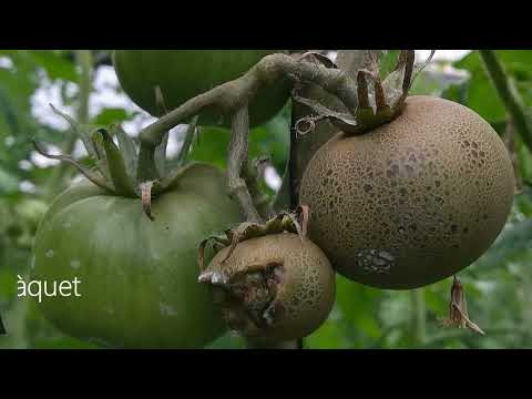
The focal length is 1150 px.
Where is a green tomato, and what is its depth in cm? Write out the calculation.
Position in the image: (132, 264)
Edges: (34, 302), (238, 220)
Size in pixels = sqrt((238 - 34)**2 + (302 - 220)**2) = 220 px
Physical size ~ 7.3 cm
Depth = focal length * physical size / size in pixels = 1150 * 7.3 / 220 = 38.2 cm
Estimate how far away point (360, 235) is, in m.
0.343
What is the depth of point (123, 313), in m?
0.378
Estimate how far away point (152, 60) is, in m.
0.438
